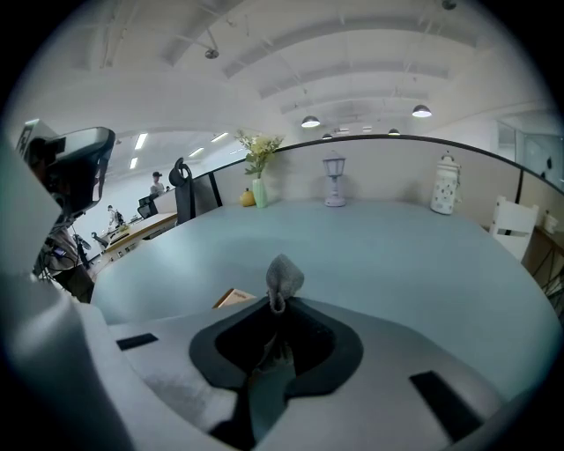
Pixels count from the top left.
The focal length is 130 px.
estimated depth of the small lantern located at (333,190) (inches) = 17.5
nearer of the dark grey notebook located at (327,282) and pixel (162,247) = Not found.
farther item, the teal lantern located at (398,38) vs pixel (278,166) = Can't see any teal lantern.
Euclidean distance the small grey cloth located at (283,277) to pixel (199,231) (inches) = 18.8
